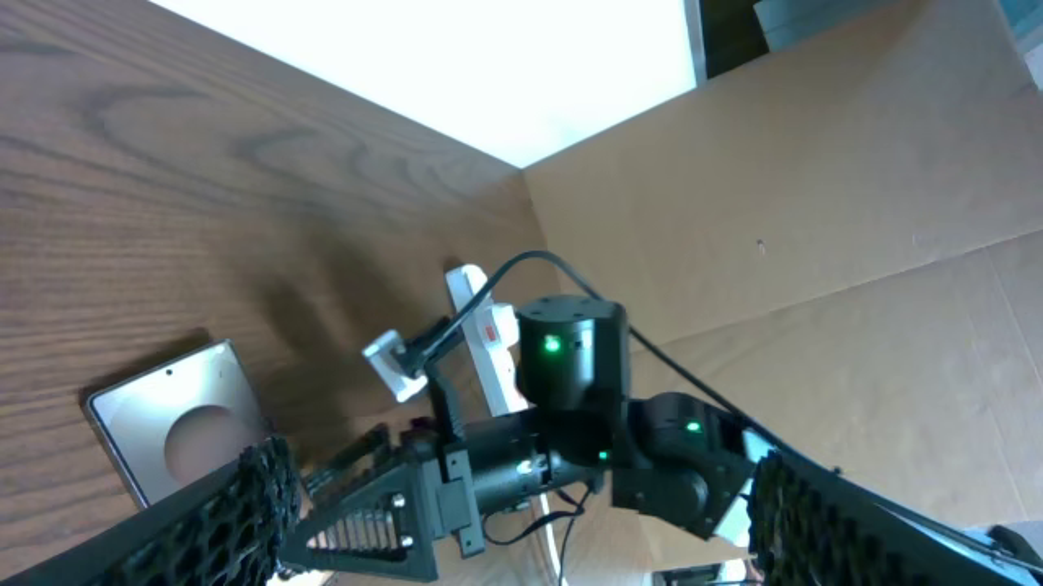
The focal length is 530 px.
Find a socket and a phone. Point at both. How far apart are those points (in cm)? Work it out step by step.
Socket: at (483, 334), depth ~ 60.3 cm
Phone: at (171, 427), depth ~ 28.8 cm
Offset across the image ~ 14.9 cm
Depth offset = 60.3 - 28.8 = 31.5 cm
Distance = sqrt(offset across the image**2 + depth offset**2) = sqrt(14.9**2 + 31.5**2) = 34.8 cm
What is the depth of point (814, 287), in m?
0.88
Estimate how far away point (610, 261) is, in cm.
100.8
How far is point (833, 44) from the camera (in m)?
0.84
